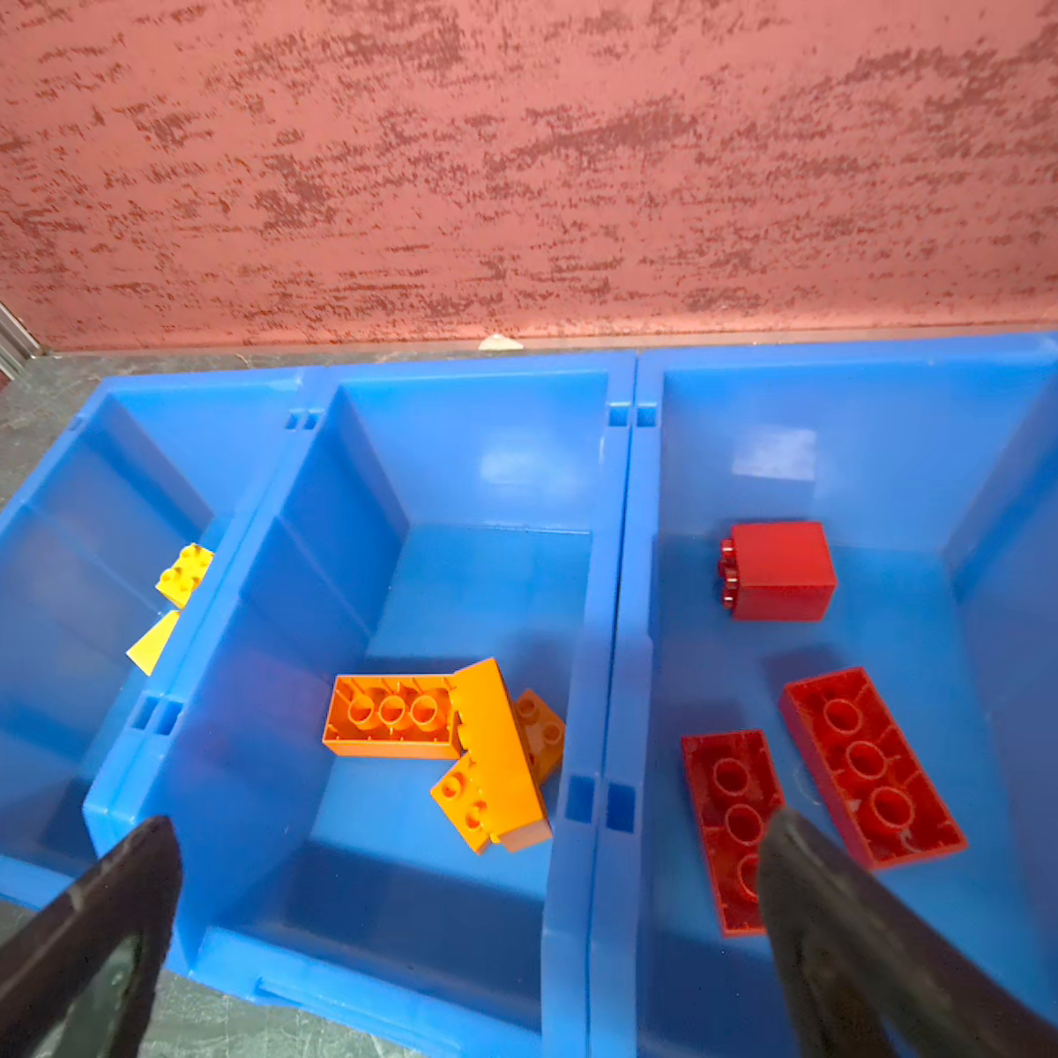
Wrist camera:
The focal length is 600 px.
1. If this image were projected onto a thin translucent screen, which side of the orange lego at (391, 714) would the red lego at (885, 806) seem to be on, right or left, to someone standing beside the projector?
Right
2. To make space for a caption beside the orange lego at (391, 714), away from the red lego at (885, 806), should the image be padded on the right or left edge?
Left
